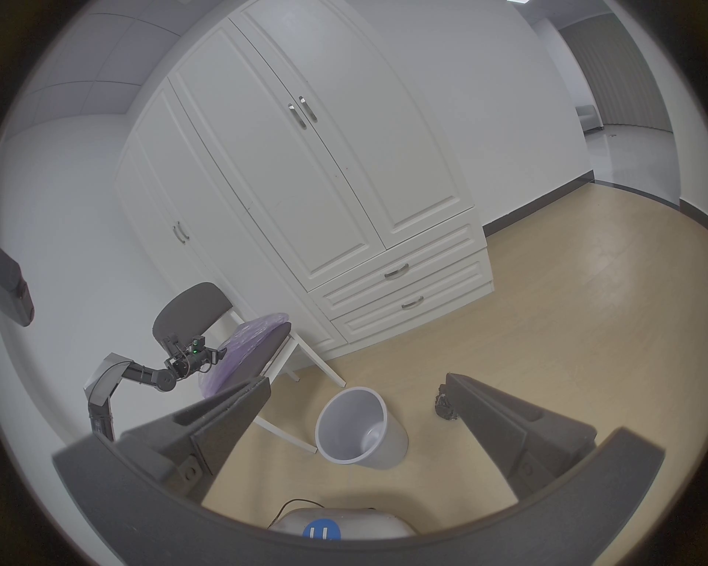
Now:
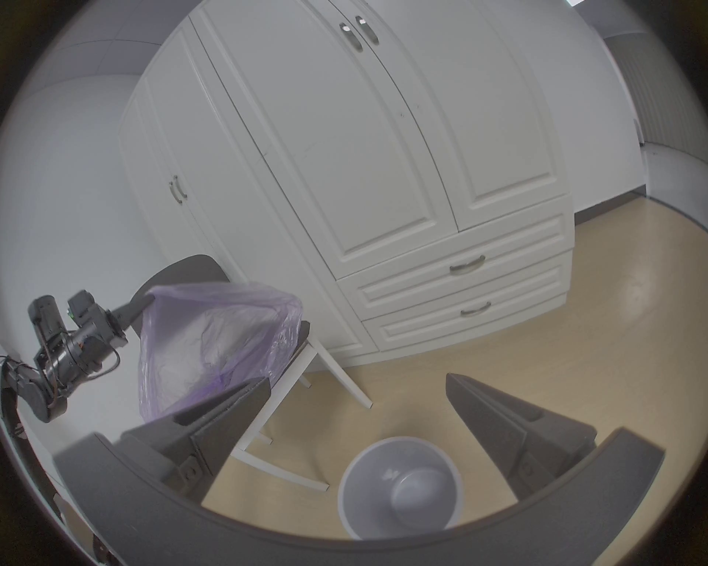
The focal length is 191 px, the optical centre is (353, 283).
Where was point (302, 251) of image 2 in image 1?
[281, 274]
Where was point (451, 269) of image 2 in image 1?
[386, 276]
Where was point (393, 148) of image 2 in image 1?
[333, 200]
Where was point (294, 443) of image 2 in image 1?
[290, 423]
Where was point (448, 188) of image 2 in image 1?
[373, 222]
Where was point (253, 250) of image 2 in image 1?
[245, 275]
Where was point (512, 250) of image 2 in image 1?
[430, 257]
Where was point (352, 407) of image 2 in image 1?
[331, 388]
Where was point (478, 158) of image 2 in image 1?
[392, 198]
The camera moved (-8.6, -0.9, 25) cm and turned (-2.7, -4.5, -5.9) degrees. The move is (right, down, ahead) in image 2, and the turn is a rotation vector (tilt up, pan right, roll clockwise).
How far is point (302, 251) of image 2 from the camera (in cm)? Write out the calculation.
In image 1: (281, 274)
Lens distortion: small
With the camera's turn undone = (281, 274) rotated by (2.7, 4.5, 5.9) degrees = (299, 259)
Shift in y = 259 - 251 = 8 px, too small to triangulate
Estimated depth ≈ 58.8 cm
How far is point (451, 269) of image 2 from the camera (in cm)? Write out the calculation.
In image 1: (386, 276)
Lens distortion: too large to triangulate
Estimated depth ≈ 52.1 cm
